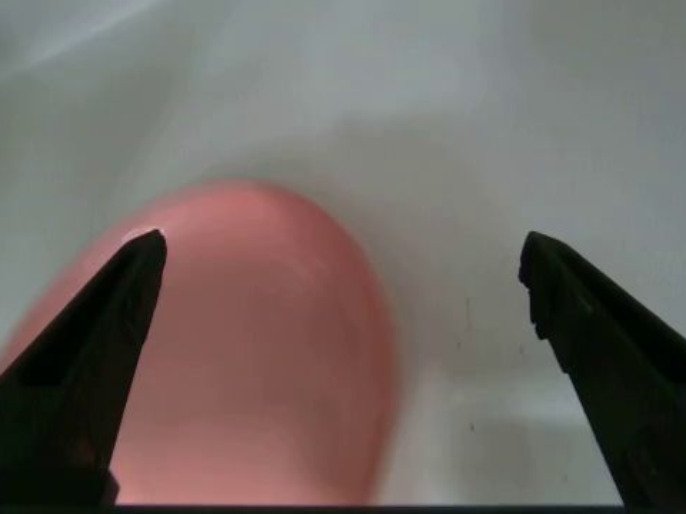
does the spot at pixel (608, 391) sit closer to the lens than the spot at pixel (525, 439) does yes
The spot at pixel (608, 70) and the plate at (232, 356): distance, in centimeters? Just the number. 17.3
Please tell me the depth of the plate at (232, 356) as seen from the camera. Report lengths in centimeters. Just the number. 15.9
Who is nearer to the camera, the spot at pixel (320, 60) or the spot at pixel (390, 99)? spot at pixel (390, 99)
